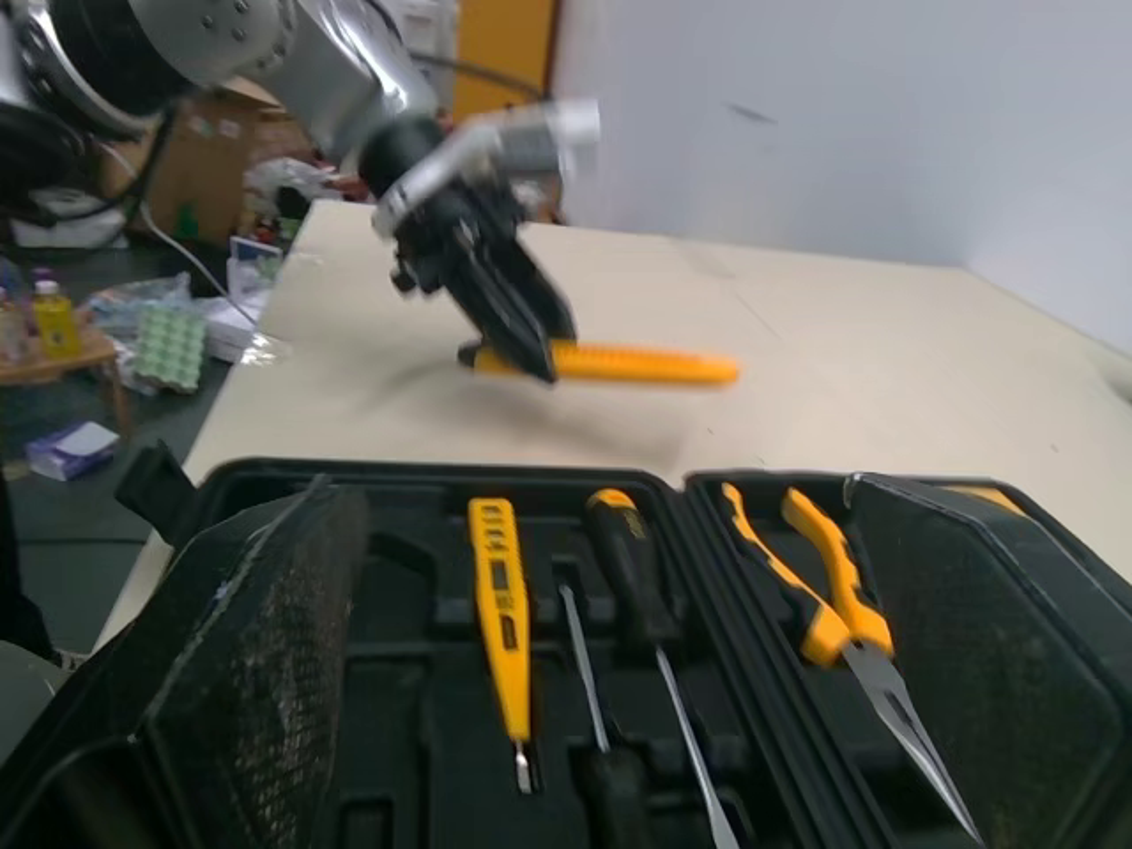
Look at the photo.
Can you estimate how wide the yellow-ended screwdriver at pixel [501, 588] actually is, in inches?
0.6 inches.
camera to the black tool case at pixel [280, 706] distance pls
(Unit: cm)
6.5 centimeters.
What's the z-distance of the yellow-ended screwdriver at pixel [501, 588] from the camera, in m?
0.248 meters.
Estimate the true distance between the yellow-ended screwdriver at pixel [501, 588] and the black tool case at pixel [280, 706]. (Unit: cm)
18.7 centimeters.
